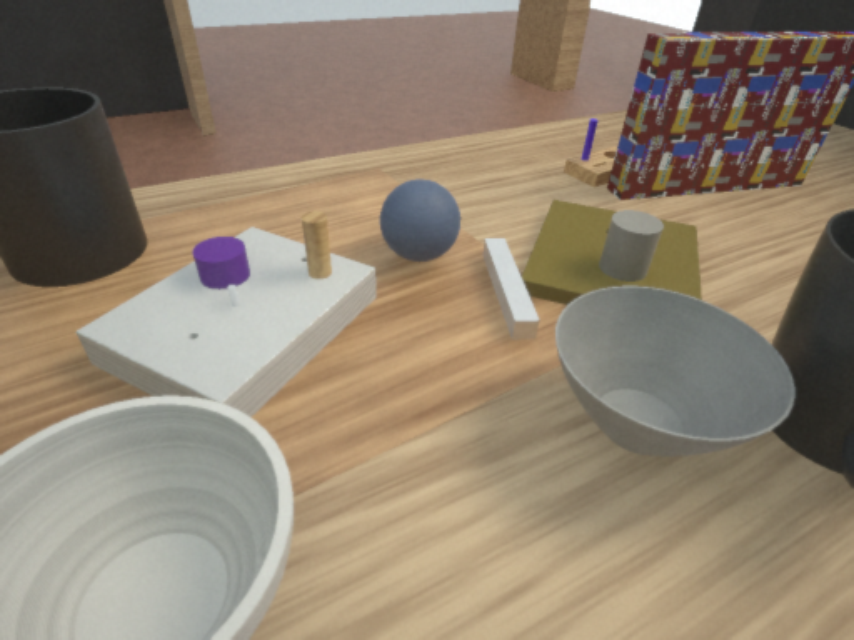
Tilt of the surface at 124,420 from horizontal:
84 deg
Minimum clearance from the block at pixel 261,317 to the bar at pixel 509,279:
80 millimetres
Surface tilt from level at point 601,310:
65 deg
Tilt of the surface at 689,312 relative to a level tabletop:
68 deg
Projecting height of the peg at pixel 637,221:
36 millimetres
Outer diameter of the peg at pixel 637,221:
32 millimetres
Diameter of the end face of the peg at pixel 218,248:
29 millimetres
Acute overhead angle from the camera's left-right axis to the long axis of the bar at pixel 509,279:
84 deg
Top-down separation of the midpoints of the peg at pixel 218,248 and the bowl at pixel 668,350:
245 millimetres
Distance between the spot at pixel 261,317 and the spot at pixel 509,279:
156 millimetres
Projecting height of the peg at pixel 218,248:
19 millimetres
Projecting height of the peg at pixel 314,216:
38 millimetres
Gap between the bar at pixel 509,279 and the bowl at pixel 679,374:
40 millimetres
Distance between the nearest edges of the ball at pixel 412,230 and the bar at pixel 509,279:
21 millimetres
